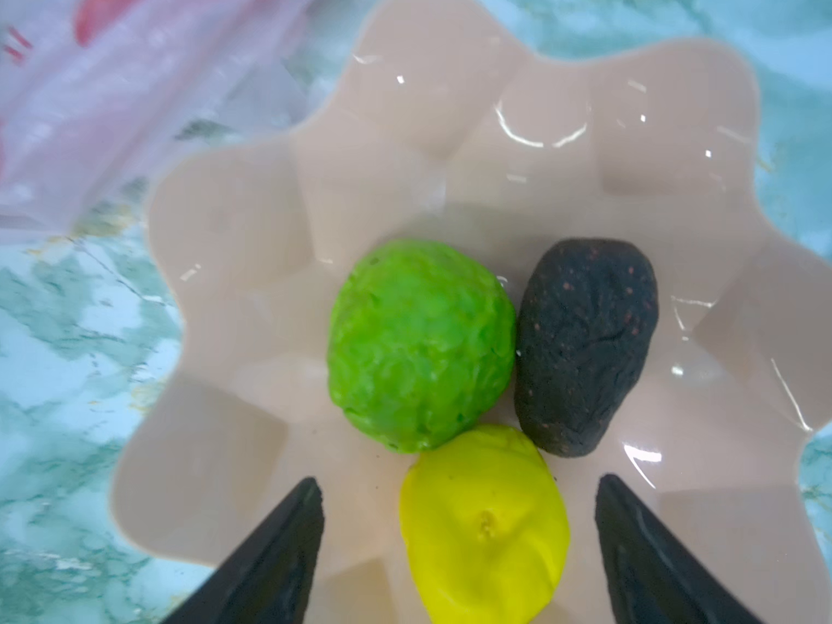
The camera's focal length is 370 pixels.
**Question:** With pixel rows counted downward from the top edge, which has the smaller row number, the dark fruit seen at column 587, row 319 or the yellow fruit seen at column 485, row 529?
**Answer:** The dark fruit.

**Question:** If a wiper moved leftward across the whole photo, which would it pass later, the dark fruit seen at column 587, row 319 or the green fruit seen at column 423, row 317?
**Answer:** The green fruit.

